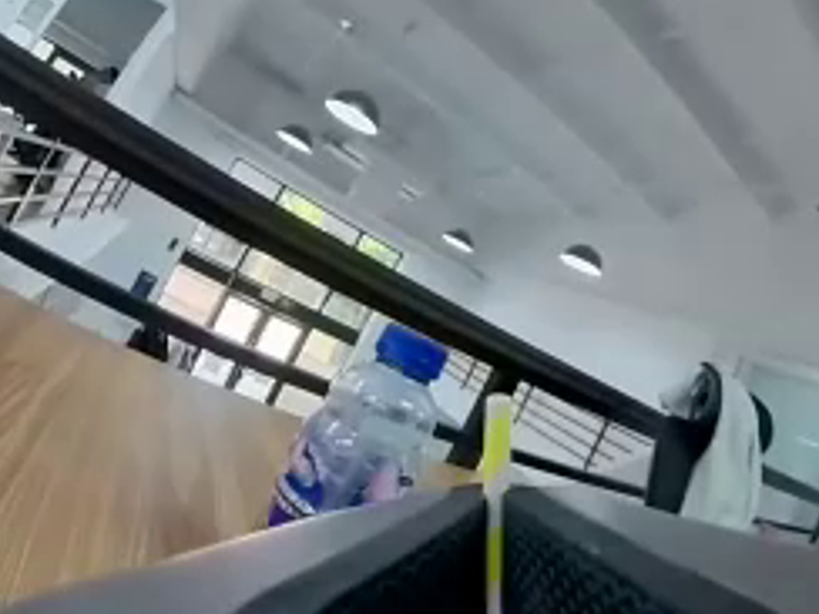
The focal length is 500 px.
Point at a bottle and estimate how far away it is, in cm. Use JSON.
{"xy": [360, 451], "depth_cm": 24.4}
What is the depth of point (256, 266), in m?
7.996
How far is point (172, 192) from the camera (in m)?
0.699
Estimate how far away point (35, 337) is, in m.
0.440
